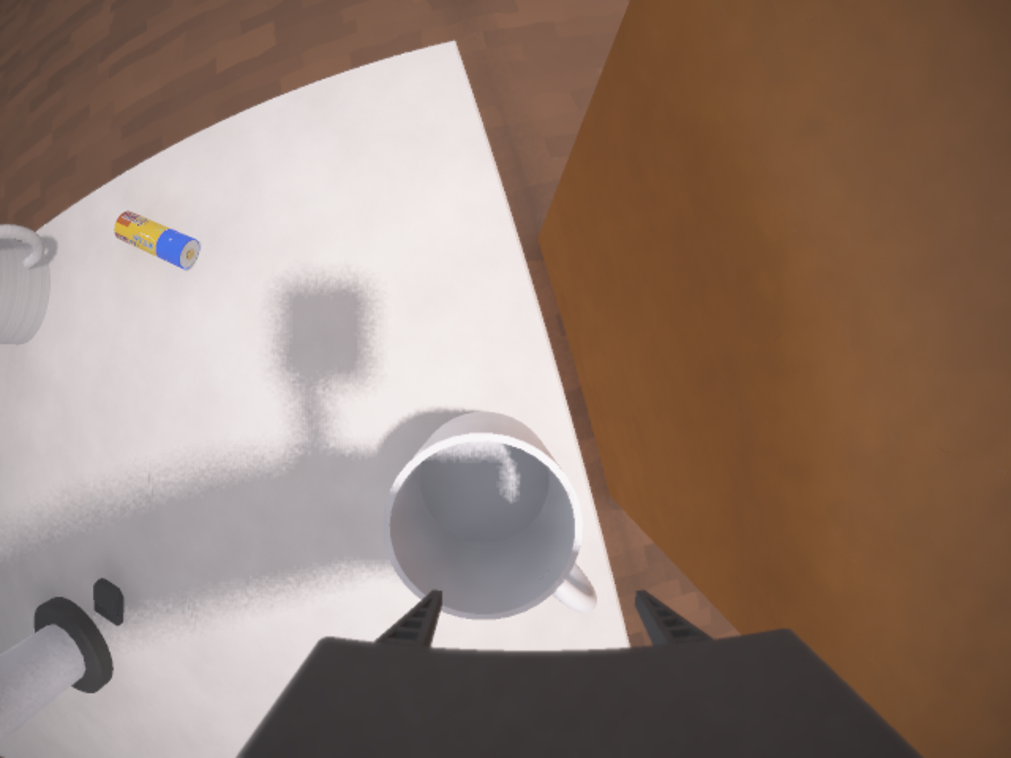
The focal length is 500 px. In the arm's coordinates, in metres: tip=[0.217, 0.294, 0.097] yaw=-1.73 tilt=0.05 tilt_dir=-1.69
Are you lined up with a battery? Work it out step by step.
Battery: pixel (157, 239)
Spot straight below the gripper: (516, 495)
Gap right in the image ~ -0.233 m
Gap up in the image ~ 0.155 m
Image right, in the arm's axes = (cos(yaw), sin(yaw)) = (cos(-1.73), sin(-1.73)) = (-0.159, -0.987)
Image up, in the arm's axes = (-sin(yaw), cos(yaw)) = (0.987, -0.159)
Move = gap right * image right + gap up * image up = -0.233 * (-0.159, -0.987) + 0.155 * (0.987, -0.159) = (0.190, 0.205) m
Goal = tip + move = (0.217, 0.294) + (0.190, 0.205) = (0.407, 0.499) m
Distance to move = sqrt(0.190**2 + 0.205**2) = 0.280 m
Lined up (within 0.02 m)? 0.280 >= 0.02, so no
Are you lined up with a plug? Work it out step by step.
Plug: pixel (109, 600)
Spot straight below the gripper: (516, 495)
Gap right in the image ~ -0.307 m
Gap up in the image ~ -0.105 m
Image right, in the arm's axes = (cos(yaw), sin(yaw)) = (cos(-1.73), sin(-1.73)) = (-0.159, -0.987)
Image up, in the arm's axes = (-sin(yaw), cos(yaw)) = (0.987, -0.159)
Move = gap right * image right + gap up * image up = -0.307 * (-0.159, -0.987) + (-0.105) * (0.987, -0.159) = (-0.055, 0.320) m
Goal = tip + move = (0.217, 0.294) + (-0.055, 0.320) = (0.162, 0.614) m
Distance to move = sqrt((-0.055)**2 + 0.320**2) = 0.325 m
Lined up (within 0.02 m)? 0.325 >= 0.02, so no
